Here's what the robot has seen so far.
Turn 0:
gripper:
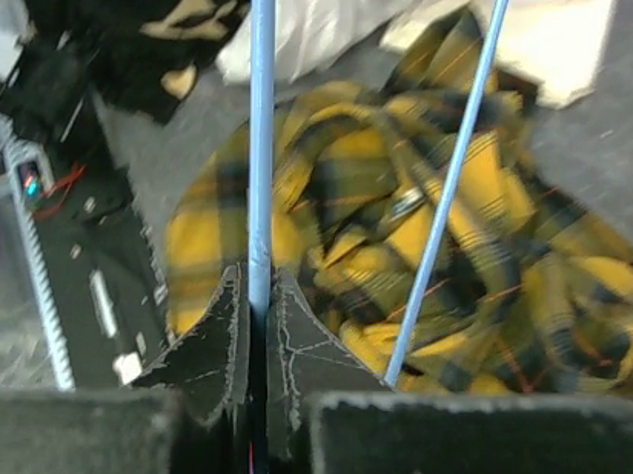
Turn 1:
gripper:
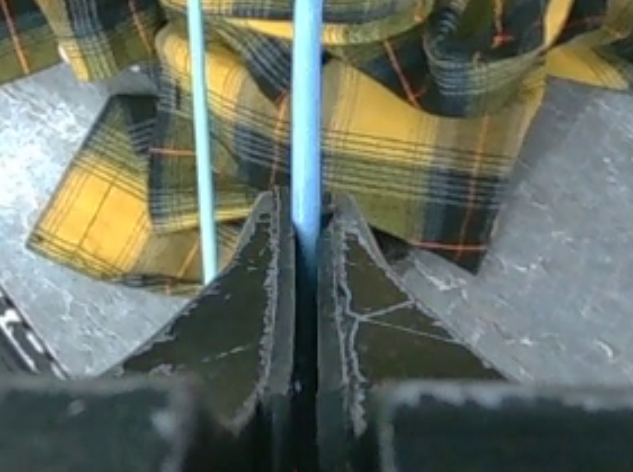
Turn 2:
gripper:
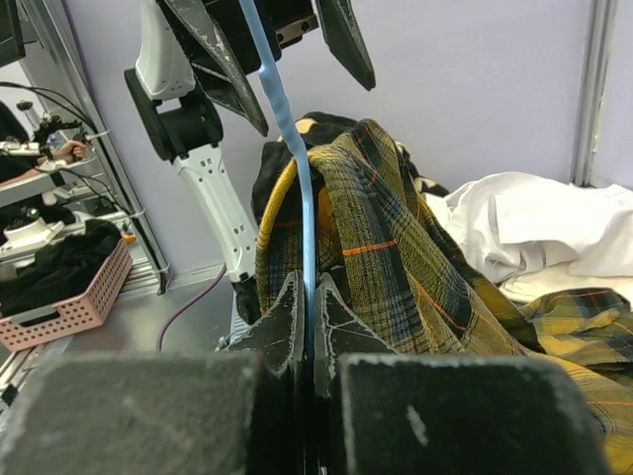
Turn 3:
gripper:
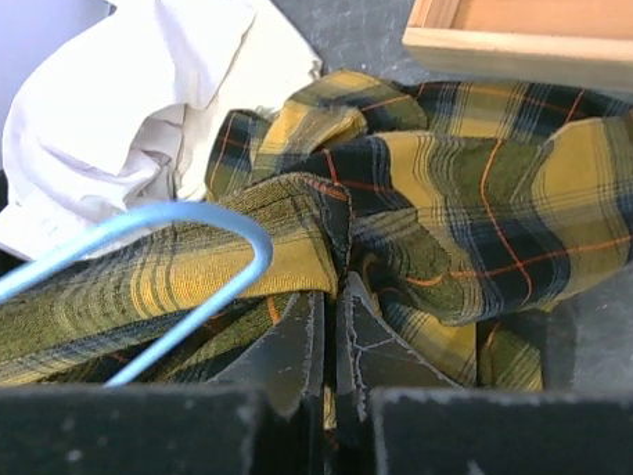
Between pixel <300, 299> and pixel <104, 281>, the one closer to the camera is pixel <300, 299>.
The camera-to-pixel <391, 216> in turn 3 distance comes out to 27 cm.
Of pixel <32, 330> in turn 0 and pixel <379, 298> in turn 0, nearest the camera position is pixel <379, 298> in turn 0.
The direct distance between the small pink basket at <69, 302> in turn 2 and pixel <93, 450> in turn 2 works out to 85 cm.
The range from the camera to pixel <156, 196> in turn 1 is 46 cm.
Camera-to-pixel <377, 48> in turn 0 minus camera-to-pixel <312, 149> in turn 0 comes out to 19 cm.
